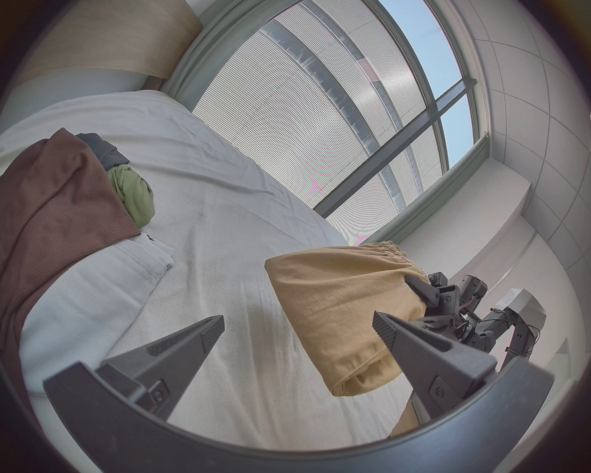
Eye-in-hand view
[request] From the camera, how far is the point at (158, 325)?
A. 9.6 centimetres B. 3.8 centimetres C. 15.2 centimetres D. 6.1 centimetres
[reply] C
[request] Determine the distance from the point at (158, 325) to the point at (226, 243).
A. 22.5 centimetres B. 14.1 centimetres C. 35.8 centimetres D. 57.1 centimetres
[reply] A
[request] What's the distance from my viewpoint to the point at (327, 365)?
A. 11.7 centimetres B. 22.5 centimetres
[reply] A
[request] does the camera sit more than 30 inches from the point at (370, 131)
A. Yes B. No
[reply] A
